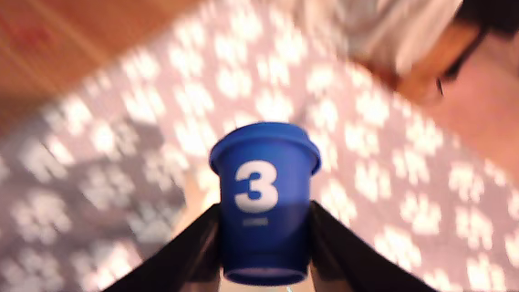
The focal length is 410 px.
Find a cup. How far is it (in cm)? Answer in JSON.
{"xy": [264, 161], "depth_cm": 11.1}
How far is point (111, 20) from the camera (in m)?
0.392
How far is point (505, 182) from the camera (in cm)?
36.5
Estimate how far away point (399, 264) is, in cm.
30.1
